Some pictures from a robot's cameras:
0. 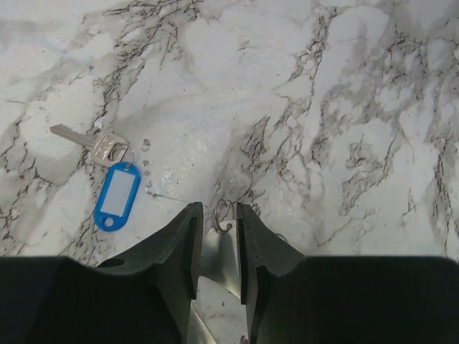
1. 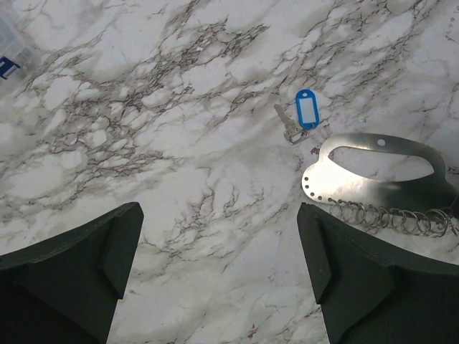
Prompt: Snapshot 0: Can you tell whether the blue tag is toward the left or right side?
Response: left

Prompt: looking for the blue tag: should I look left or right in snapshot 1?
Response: right

